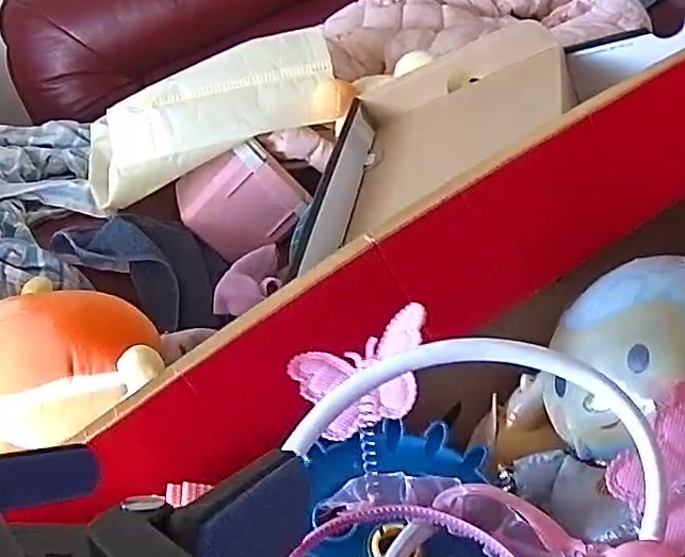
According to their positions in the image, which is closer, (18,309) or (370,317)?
(370,317)

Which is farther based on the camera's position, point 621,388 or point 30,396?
point 30,396

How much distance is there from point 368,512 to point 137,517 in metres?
0.200

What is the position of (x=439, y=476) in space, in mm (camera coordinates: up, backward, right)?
(-76, -300, 35)

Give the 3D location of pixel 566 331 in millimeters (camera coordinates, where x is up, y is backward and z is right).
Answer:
(-23, -328, 94)

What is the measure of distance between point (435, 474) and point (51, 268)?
68.5 centimetres

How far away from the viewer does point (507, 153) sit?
372 millimetres

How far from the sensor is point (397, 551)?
0.300 m

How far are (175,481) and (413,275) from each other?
15.3 centimetres

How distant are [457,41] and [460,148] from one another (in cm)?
42.7

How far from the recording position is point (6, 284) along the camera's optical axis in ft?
2.834

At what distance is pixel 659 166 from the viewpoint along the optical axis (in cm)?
37.8

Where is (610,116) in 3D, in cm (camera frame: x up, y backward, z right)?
(8.0, -36.7, 12.9)

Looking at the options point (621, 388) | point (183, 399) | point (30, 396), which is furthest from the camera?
point (30, 396)

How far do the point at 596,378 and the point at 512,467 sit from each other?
0.083 m

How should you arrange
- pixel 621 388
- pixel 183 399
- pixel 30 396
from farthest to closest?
pixel 30 396 > pixel 183 399 > pixel 621 388

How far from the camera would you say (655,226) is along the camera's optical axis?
1.263 ft

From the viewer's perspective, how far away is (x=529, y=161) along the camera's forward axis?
1.207 ft

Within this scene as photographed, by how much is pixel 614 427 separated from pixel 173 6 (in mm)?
1188

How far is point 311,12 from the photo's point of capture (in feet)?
4.346

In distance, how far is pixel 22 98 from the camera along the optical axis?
1.355 meters

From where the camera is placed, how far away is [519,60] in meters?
0.775
